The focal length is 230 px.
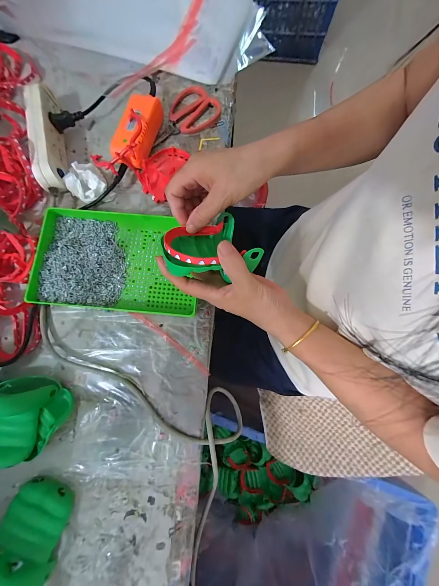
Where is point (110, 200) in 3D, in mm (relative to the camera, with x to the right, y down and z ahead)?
(-185, -157, 386)

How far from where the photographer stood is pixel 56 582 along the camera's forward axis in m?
0.28

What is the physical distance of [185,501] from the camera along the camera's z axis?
30.7 centimetres

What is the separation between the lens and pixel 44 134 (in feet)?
1.16

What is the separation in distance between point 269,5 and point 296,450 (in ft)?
5.89

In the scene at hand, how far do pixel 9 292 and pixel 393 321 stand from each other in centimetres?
49.8

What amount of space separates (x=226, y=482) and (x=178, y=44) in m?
1.15

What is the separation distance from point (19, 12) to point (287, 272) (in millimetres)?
792

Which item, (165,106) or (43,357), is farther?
(165,106)

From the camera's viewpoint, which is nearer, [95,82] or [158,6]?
[95,82]

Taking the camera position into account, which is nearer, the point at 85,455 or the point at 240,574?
the point at 85,455

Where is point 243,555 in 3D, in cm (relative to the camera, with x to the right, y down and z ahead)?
(7.1, 77.8, 67.5)

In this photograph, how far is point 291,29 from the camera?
1.13 metres

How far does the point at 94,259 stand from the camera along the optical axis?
348mm

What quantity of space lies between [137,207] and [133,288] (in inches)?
5.58

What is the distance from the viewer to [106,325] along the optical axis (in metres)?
0.35

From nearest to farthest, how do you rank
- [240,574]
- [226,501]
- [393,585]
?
1. [393,585]
2. [240,574]
3. [226,501]

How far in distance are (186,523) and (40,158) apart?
562mm

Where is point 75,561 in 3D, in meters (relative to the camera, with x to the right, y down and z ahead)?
(-0.183, 0.342, 0.290)

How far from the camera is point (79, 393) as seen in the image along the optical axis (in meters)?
0.33

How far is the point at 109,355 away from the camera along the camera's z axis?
0.34 meters

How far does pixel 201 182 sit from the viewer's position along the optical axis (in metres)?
0.24

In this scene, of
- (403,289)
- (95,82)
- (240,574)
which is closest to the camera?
(403,289)
